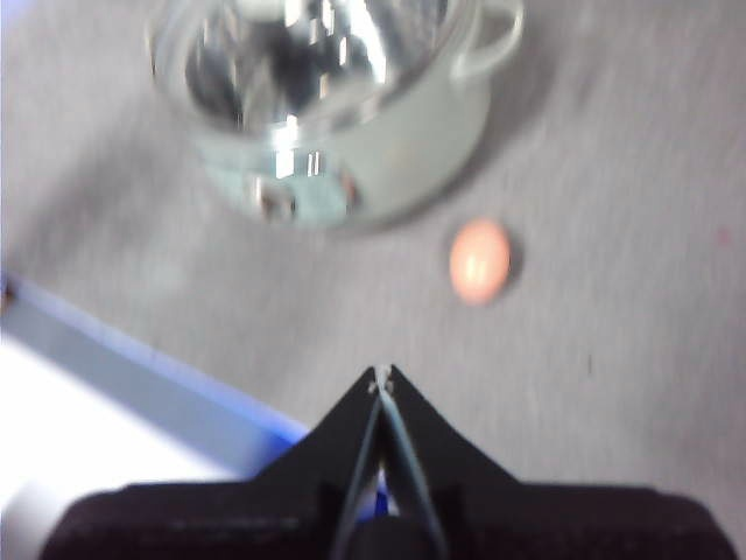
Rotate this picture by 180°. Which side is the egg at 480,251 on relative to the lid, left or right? left
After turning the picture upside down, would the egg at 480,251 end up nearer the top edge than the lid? yes
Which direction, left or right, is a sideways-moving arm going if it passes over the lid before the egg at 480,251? right
